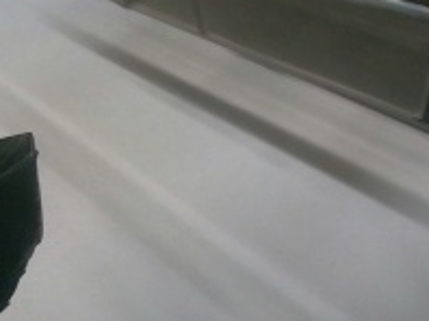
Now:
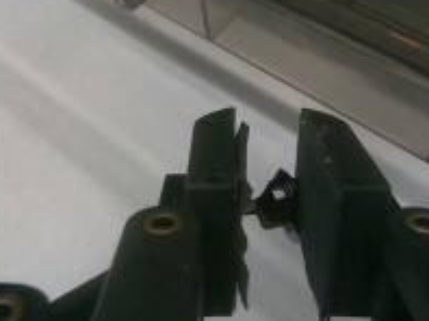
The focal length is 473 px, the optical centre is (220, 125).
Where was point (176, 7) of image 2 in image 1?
[171, 6]
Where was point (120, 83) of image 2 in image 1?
[130, 119]
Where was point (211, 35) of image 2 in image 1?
[203, 30]
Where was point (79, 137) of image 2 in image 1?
[84, 165]
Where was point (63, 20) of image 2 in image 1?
[84, 69]
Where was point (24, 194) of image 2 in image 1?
hidden
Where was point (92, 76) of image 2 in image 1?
[104, 114]
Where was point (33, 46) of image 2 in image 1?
[53, 90]
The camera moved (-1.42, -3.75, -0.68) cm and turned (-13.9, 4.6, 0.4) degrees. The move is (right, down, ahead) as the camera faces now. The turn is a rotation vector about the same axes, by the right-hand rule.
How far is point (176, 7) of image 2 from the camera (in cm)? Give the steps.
Match in image 1: (171, 6)
Lens distortion: small
With the camera's turn undone = (171, 6) rotated by (13.9, -4.6, -0.4) degrees = (124, -129)
Disparity in y = -129 - 7 = -136 px
Pixels from centre = -129 - 125 = -254 px
Depth = (focal length · move down - pixels from centre · move ahead) / disparity = (473 · (-3.75) - (-254) · (-0.68)) / (-136) = (-1773.75 - 172.72) / (-136) = -1946.47 / (-136) = 14.3 cm
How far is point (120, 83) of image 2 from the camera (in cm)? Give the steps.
Match in image 1: (130, 119)
Lens distortion: small
With the camera's turn undone = (130, 119) rotated by (13.9, -4.6, -0.4) degrees = (86, 1)
Disparity in y = 1 - 83 = -82 px
Pixels from centre = 1 - 125 = -124 px
Depth = (focal length · move down - pixels from centre · move ahead) / disparity = (473 · (-3.75) - (-124) · (-0.68)) / (-82) = (-1773.75 - 84.32) / (-82) = -1858.07 / (-82) = 22.7 cm
